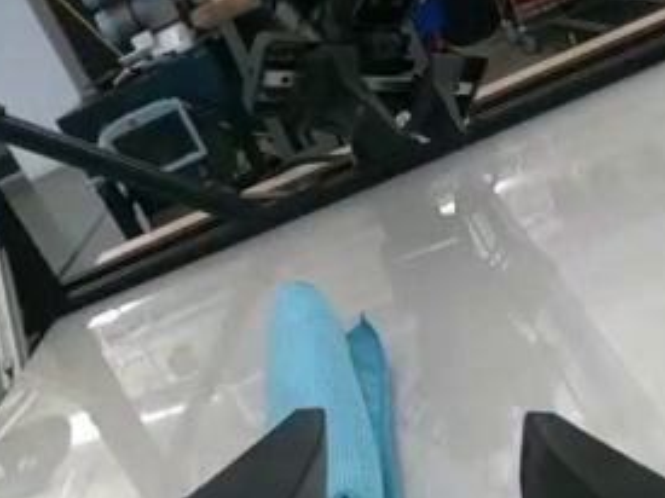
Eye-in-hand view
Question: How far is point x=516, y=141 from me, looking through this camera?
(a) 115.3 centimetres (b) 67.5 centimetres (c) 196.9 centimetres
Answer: b

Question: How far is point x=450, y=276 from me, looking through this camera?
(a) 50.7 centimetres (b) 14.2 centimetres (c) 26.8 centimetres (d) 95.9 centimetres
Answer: a

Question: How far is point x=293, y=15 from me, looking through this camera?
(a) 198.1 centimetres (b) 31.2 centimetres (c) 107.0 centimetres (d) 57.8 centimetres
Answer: d

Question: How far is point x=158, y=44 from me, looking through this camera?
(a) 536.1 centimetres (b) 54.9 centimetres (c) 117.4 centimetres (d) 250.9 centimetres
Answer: d

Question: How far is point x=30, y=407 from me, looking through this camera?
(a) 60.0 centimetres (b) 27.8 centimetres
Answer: a

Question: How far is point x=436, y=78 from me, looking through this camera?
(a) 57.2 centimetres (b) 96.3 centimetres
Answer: a

